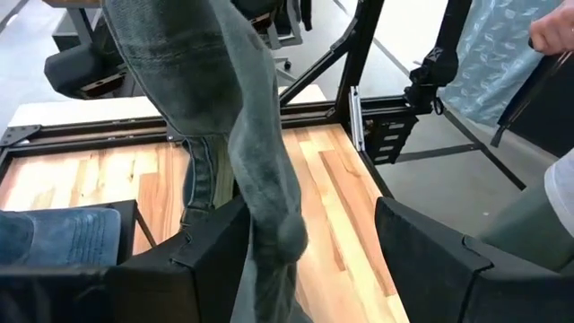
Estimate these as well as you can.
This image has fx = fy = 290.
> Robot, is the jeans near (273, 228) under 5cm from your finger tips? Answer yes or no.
yes
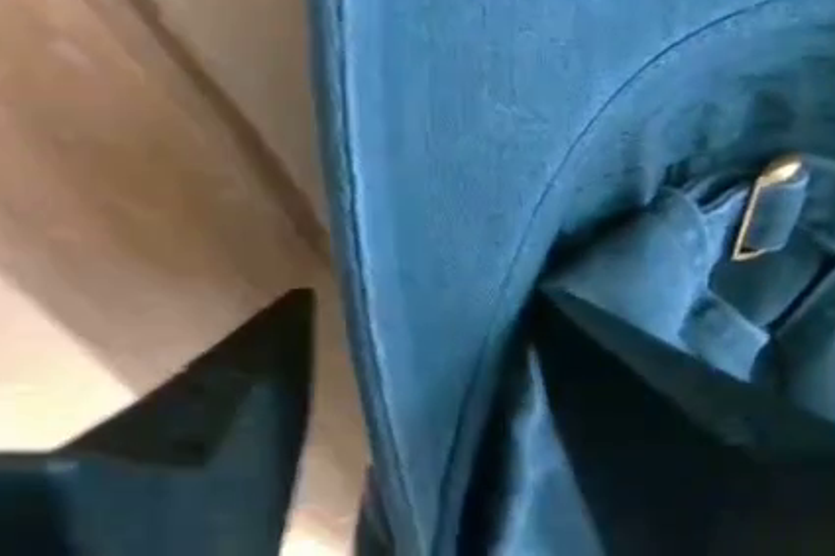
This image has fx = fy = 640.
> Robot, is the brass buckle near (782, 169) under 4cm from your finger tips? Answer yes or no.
no
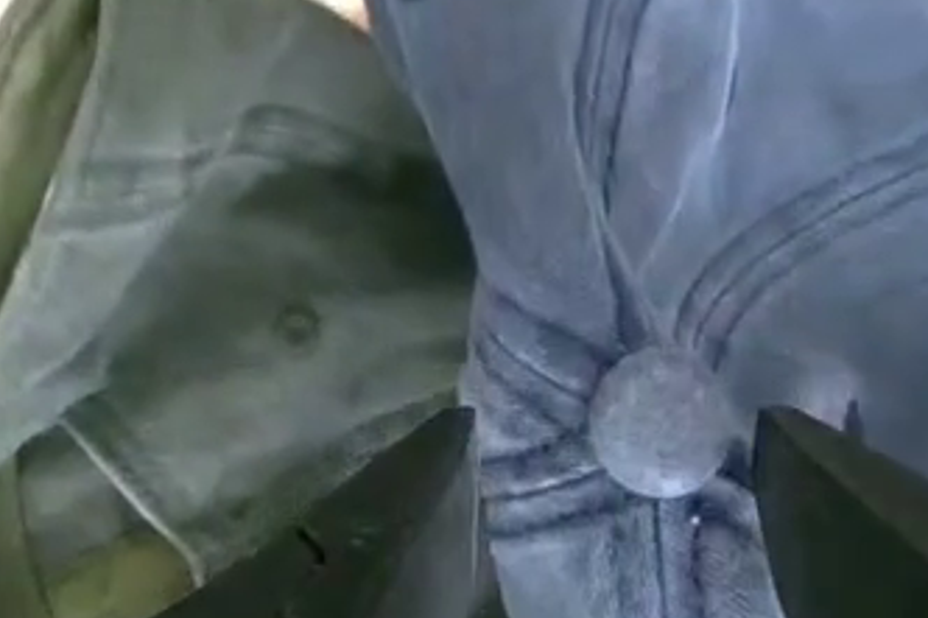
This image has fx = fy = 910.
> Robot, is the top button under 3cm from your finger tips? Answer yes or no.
yes
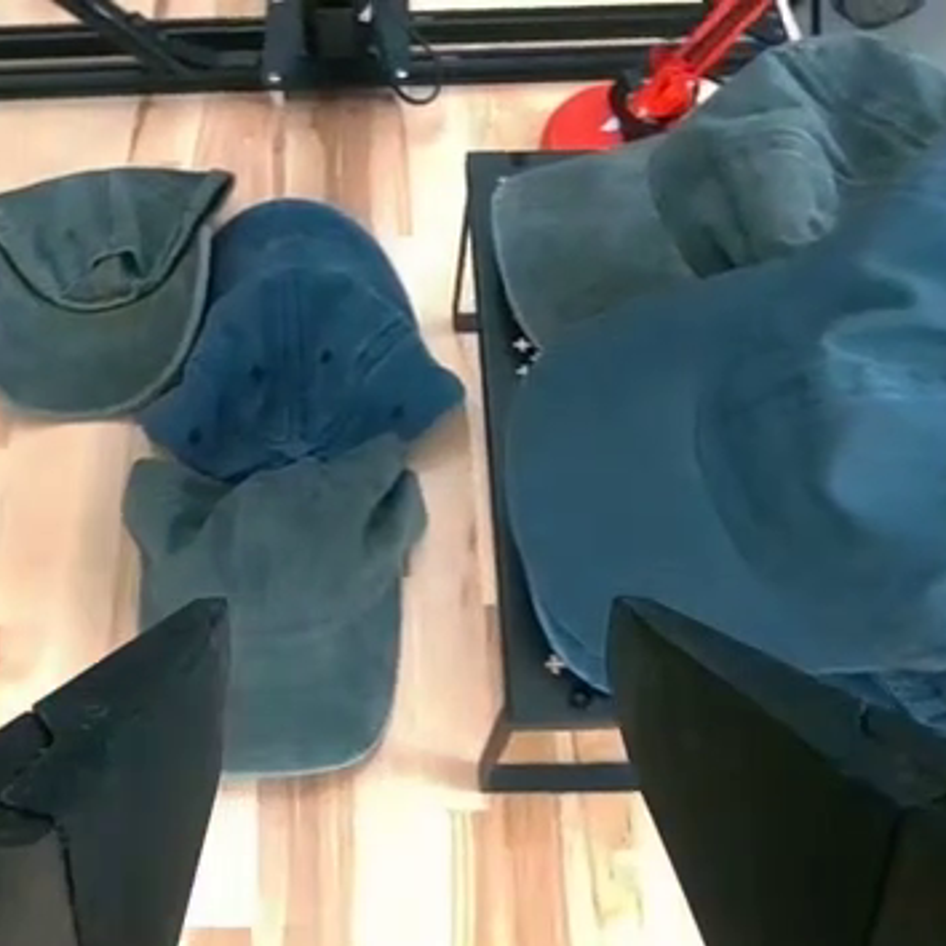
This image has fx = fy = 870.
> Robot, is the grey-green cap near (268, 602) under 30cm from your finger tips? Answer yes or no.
no
